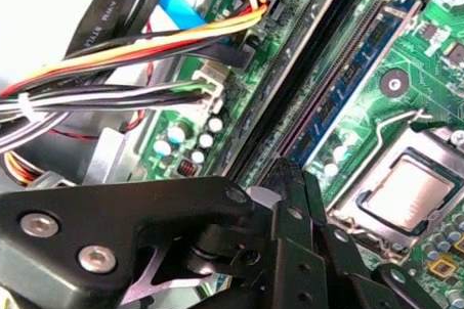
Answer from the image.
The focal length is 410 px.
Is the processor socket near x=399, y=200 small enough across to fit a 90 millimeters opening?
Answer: yes
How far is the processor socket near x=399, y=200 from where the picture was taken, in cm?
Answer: The depth is 19.3 centimeters.
